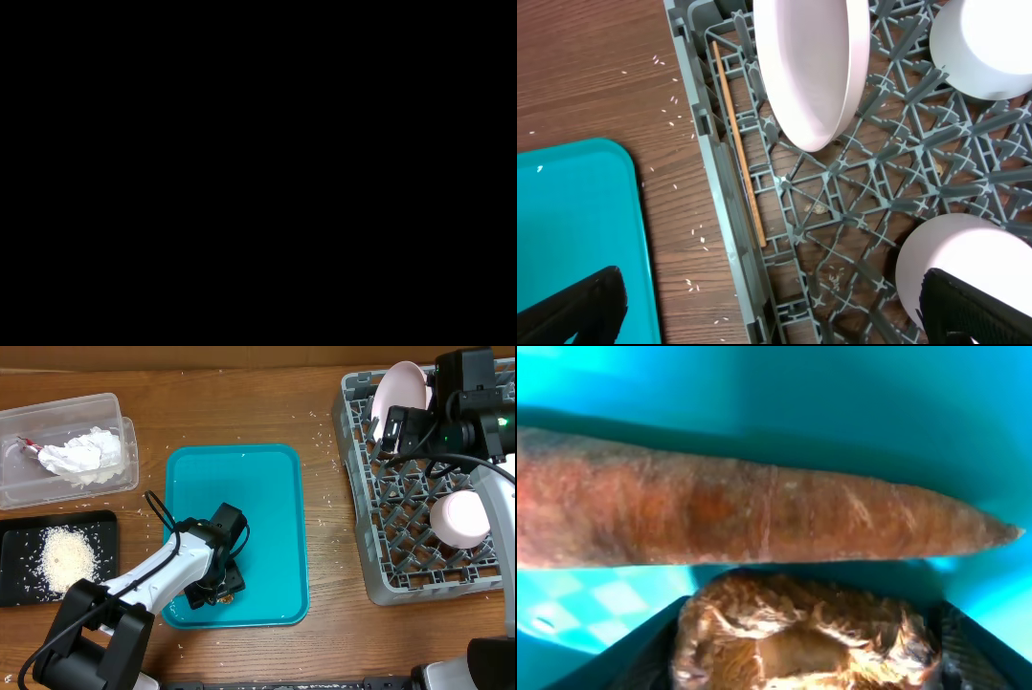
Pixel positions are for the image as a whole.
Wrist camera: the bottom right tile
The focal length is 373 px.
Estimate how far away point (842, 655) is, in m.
0.080
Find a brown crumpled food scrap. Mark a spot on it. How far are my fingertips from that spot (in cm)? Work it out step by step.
Where the fingertips would meet: at (811, 617), depth ≈ 9.5 cm
Brown crumpled food scrap: at (805, 633), depth ≈ 8.1 cm
Ahead = object depth - fingertip depth = 8.1 - 9.5 = -1.4 cm
Right of the fingertips ≈ -0.1 cm
Down from the fingertips ≈ -0.1 cm
Distance = √(ahead² + right² + down²) = √((-1.4)² + (-0.1)² + (-0.1)²) = 1.4 cm
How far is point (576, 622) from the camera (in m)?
0.110
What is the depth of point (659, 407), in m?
0.070
